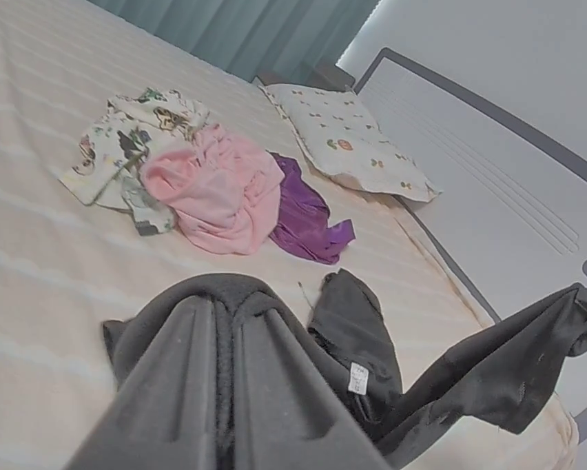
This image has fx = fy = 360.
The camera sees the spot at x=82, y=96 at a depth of 50.5 cm.
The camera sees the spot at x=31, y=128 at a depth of 37.3 cm.
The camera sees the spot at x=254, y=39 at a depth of 156.6 cm.
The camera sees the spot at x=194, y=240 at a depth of 45.5 cm.
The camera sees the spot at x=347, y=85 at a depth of 158.4 cm.
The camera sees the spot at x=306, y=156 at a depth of 97.6 cm.
